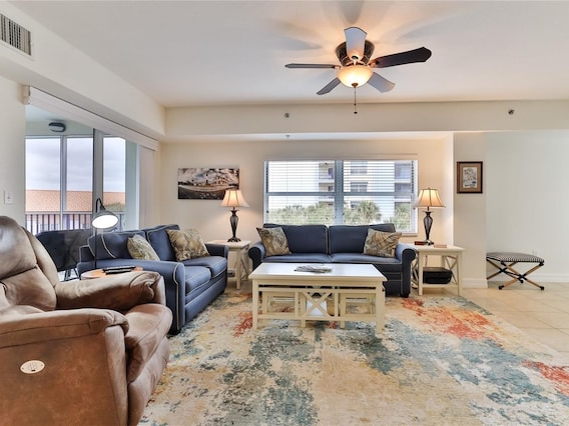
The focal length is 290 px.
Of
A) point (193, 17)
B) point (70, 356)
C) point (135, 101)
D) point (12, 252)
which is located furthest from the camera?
point (135, 101)

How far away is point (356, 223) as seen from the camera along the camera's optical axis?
4591 mm

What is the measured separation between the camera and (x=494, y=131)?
3.81 m

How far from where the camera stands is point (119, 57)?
2849 mm

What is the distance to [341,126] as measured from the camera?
13.2 feet

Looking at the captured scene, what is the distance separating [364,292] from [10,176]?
3.08m

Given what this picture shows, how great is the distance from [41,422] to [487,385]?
2.23 meters

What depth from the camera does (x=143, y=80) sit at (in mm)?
3362

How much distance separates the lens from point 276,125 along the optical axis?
4.11 meters

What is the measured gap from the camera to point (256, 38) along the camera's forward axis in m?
2.45

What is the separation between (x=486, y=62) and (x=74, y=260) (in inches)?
184

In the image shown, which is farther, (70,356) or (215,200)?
(215,200)

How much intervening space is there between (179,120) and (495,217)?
4955mm

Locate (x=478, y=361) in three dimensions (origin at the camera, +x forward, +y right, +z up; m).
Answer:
(1.97, 1.37, -1.05)

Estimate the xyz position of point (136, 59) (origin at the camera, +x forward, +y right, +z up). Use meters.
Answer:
(2.88, -1.43, 1.49)

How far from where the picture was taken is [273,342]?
2315 millimetres

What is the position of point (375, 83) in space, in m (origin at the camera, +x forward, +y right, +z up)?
(2.64, 0.85, 1.20)

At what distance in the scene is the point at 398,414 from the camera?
1480 mm

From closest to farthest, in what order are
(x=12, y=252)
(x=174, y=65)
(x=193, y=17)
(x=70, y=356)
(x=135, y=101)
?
(x=70, y=356)
(x=12, y=252)
(x=193, y=17)
(x=174, y=65)
(x=135, y=101)

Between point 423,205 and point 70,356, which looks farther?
point 423,205

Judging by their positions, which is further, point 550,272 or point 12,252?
point 550,272

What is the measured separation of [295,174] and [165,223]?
2.29m

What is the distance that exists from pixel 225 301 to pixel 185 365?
1393 mm
